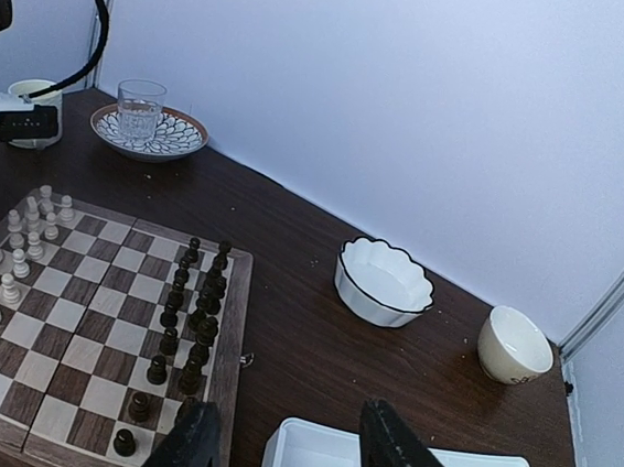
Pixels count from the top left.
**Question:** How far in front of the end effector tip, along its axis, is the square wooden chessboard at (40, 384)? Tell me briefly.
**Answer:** It's 88 mm.

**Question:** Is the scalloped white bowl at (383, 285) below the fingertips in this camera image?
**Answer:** No.

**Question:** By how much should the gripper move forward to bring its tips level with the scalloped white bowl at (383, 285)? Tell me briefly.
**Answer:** Still 360 mm.

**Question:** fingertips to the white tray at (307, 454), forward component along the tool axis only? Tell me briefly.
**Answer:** About 108 mm.

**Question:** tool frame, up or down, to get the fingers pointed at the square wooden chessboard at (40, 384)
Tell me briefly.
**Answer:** It's down in the gripper's frame.

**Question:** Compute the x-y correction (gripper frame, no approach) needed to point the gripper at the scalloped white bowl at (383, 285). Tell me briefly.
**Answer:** Move the gripper 134 mm right and 197 mm down.

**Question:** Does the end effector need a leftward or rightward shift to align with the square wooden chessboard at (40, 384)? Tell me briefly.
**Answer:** Left for the square wooden chessboard at (40, 384).

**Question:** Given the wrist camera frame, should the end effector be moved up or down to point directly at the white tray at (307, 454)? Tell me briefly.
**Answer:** Nudge it down.

